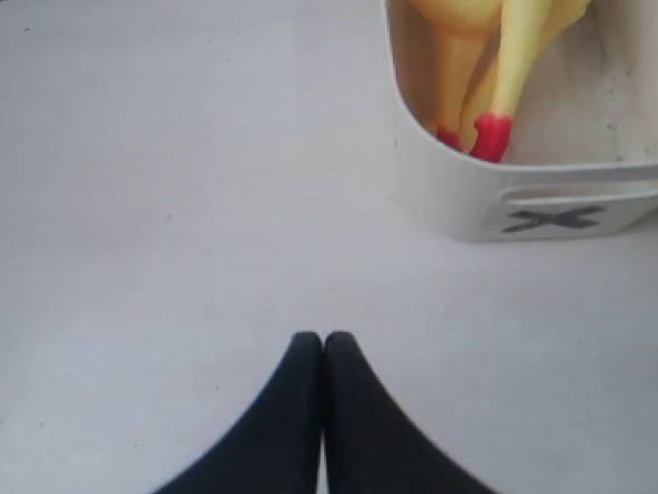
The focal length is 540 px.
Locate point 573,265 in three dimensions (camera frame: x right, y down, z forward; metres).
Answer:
(0.154, 0.012, 0.351)

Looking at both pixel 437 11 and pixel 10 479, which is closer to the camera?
pixel 437 11

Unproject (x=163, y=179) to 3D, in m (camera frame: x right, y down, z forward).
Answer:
(-0.121, -0.050, 0.397)

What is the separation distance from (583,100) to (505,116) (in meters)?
0.121

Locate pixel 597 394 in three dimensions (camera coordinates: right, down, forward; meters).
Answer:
(0.157, 0.086, 0.329)

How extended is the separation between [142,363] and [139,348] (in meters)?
0.011

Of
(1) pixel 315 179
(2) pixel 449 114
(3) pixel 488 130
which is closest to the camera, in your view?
(3) pixel 488 130

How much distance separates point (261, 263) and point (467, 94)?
0.172 m

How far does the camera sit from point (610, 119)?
375 millimetres

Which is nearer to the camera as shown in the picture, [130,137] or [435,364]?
[435,364]

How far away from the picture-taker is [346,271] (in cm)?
36.4

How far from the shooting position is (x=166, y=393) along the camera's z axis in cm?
35.3

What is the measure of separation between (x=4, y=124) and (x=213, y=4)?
18.9 cm

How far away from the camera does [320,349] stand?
107 mm

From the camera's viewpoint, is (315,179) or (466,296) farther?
(315,179)

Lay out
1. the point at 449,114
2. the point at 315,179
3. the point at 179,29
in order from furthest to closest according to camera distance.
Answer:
the point at 179,29 → the point at 315,179 → the point at 449,114

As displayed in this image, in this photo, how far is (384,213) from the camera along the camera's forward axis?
0.373 meters

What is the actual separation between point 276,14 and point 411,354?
28.1 centimetres

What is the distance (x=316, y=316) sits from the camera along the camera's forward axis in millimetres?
358

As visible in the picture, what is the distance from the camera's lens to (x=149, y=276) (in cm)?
37.6

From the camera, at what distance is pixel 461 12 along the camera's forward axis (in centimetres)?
29.9

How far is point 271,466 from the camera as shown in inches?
2.72

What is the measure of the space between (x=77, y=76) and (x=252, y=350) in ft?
0.866
